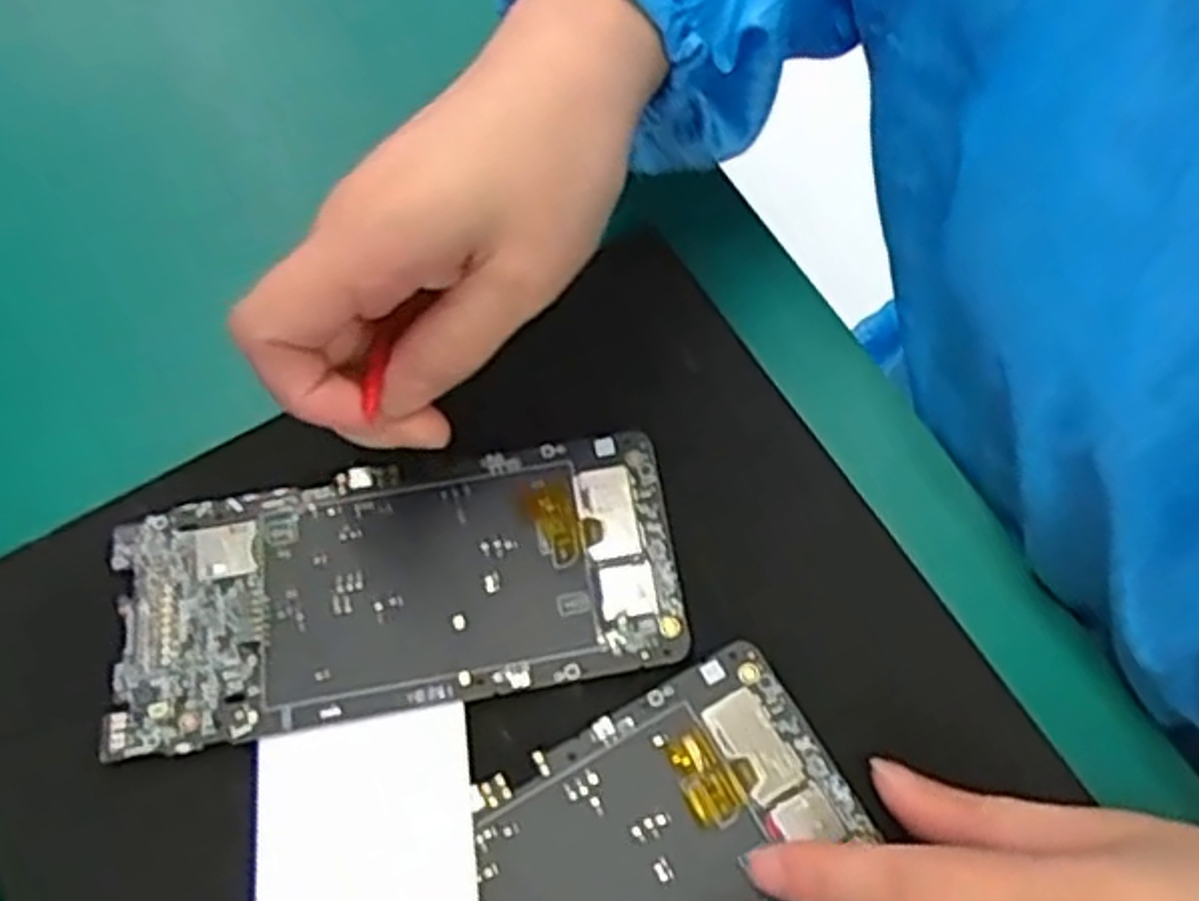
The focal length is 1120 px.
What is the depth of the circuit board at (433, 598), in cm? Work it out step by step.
Edges: (116, 662), (676, 557)
Physical size ≈ 16.0 cm
Apparent size = √((676 - 116)² + (662 - 557)²) = 570 px
Distance from the camera = focal length · physical size / apparent size = 1120 · 16.0 / 570 = 31.4 cm
